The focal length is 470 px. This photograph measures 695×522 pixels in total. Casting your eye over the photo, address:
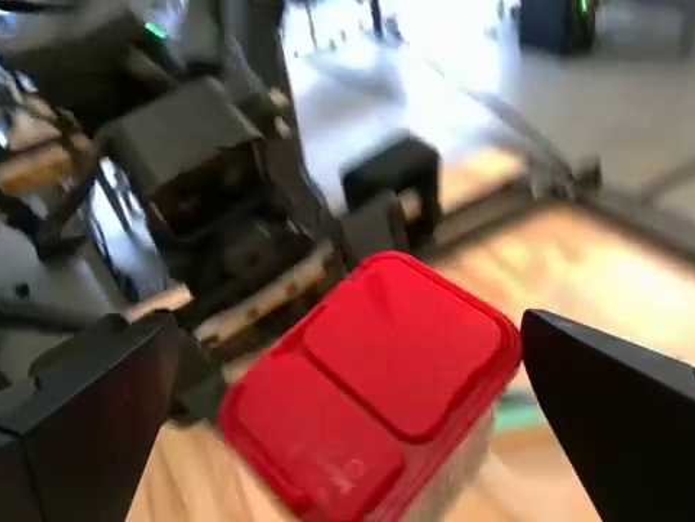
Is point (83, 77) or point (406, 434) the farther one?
point (83, 77)

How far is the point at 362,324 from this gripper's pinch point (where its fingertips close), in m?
0.013

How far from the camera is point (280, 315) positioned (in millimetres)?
196

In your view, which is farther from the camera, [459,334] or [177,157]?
[177,157]

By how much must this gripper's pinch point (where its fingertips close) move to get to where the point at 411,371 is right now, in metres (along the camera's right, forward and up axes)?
(0.013, 0.005, -0.009)

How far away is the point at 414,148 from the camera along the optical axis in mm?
219

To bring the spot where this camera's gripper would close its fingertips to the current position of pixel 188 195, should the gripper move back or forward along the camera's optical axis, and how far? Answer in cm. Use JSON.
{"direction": "forward", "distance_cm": 5.5}

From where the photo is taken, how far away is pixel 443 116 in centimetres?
297.1

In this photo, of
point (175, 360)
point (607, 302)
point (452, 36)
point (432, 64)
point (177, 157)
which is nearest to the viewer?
point (175, 360)

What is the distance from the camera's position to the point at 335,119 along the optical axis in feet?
10.739

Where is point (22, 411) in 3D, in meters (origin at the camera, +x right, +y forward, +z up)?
(-0.044, 0.060, -0.020)

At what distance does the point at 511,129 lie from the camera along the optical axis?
2.668m

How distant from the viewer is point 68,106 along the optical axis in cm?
18.5

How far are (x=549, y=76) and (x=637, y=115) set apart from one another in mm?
774

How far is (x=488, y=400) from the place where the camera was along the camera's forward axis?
11.2 cm

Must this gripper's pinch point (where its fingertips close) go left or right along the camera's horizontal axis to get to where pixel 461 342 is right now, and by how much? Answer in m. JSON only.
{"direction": "right", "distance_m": 0.025}

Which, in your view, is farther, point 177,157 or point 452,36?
point 452,36

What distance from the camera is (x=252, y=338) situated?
192mm

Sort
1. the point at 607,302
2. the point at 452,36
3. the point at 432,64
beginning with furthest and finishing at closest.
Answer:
the point at 452,36 > the point at 432,64 > the point at 607,302

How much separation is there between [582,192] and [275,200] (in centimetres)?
60.0

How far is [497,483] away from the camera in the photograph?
1.330 ft

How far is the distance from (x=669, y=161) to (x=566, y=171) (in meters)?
1.894

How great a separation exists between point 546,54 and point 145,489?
3.706 m

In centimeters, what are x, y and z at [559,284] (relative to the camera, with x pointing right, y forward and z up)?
(24.6, 56.6, -2.8)

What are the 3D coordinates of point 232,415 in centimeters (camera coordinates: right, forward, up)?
(-2.9, 11.6, -3.8)

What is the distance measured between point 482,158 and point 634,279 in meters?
0.330

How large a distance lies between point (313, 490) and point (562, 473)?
1.224 ft
